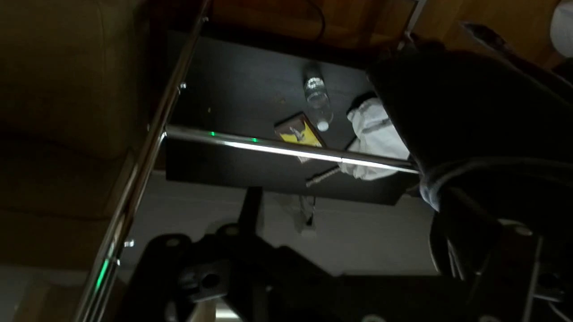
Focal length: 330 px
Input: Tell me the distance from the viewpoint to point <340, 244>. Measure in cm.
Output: 156.6 cm.
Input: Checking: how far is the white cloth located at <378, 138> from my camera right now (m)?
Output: 0.994 m.
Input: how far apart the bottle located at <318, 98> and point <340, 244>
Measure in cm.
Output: 90.5 cm.
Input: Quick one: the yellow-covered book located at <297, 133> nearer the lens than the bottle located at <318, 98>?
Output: No.
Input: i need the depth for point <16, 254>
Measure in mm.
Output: 954 mm.
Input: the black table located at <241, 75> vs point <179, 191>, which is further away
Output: Point <179, 191>.
